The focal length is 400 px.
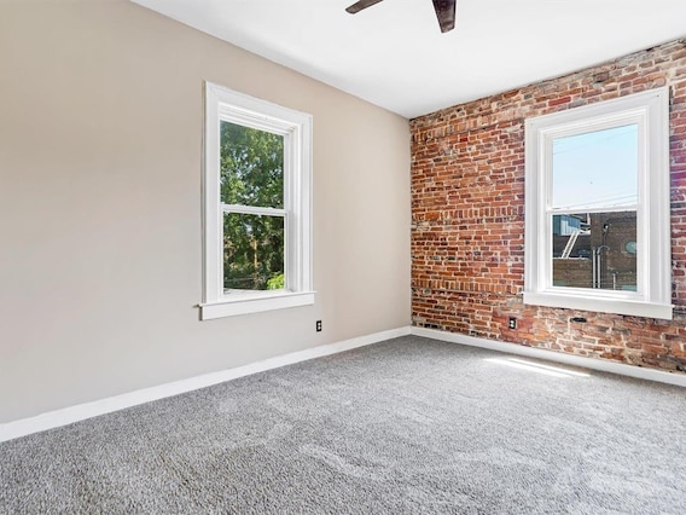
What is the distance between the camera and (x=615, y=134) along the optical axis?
363 cm

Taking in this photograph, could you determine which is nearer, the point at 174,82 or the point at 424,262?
the point at 174,82

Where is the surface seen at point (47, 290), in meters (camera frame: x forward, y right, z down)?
(2.41, -1.80, 0.20)

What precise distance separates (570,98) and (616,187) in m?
0.96

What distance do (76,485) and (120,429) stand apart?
0.56 m

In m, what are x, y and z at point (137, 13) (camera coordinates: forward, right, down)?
(2.78, -1.44, -1.71)

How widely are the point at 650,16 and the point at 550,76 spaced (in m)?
1.01

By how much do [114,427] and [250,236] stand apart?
70.3 inches

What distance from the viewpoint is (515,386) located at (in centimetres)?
317

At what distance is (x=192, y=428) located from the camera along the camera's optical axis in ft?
7.88

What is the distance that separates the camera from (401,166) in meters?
5.05

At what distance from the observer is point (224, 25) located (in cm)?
304

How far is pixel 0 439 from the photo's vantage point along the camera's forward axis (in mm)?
2250

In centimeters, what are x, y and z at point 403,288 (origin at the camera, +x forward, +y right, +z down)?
(509, 78, 40)

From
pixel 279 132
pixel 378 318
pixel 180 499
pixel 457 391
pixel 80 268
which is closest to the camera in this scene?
pixel 180 499

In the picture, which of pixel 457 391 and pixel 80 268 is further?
pixel 457 391

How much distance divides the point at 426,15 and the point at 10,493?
146 inches

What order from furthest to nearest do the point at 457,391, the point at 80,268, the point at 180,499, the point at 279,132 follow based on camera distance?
the point at 279,132, the point at 457,391, the point at 80,268, the point at 180,499

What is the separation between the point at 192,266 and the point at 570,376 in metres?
3.28

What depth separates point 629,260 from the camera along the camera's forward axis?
354 cm

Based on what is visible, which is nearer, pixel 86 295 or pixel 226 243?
pixel 86 295

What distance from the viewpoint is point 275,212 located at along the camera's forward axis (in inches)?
148

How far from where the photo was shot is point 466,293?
15.1 feet
